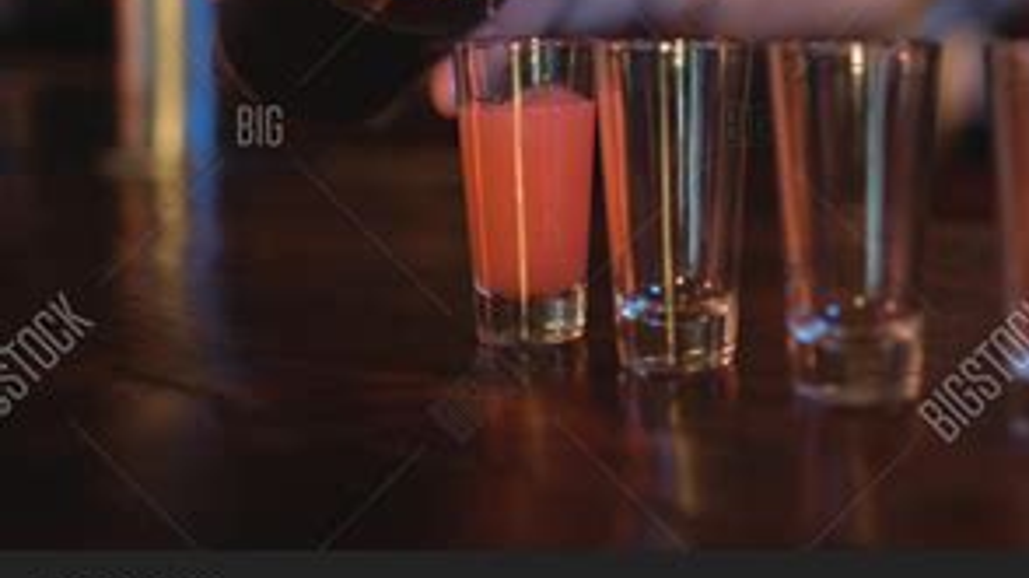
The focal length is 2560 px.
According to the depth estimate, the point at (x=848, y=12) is one thousand three hundred fifty-one millimetres from the camera.
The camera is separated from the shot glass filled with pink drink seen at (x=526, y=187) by seven hundred thirty-seven millimetres.
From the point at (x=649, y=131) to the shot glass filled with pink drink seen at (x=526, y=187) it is fifty-one millimetres.
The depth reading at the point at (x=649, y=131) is seven hundred seven millimetres.
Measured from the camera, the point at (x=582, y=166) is seven hundred fifty-three millimetres away.
